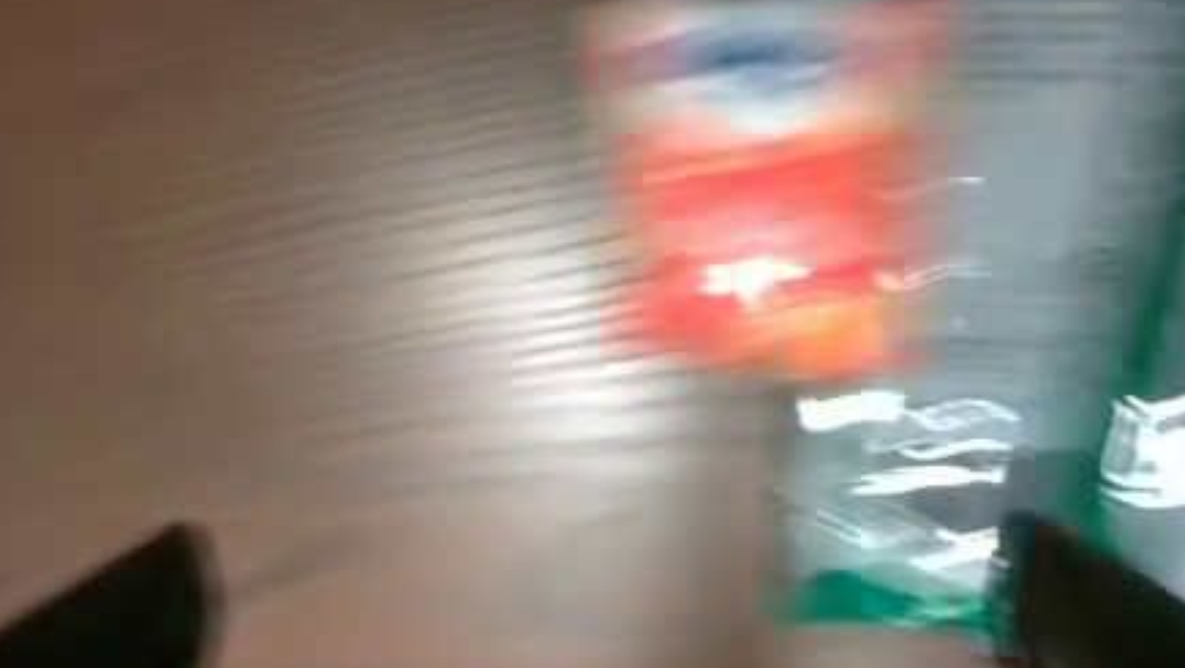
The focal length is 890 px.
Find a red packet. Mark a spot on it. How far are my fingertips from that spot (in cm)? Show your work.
Where the fingertips would meet: at (588, 596), depth: about 9.5 cm
Red packet: at (758, 85), depth: about 14.7 cm
Forward = object depth - fingertip depth = 14.7 - 9.5 = 5.2 cm
Right of the fingertips: about 2.8 cm
Down from the fingertips: about -6.6 cm
Straight-line distance = sqrt(forward^2 + right^2 + down^2) = sqrt(5.2^2 + 2.8^2 + (-6.6)^2) = 8.9 cm
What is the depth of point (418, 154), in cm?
19.7
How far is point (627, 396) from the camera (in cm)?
21.8
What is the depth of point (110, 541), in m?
0.263
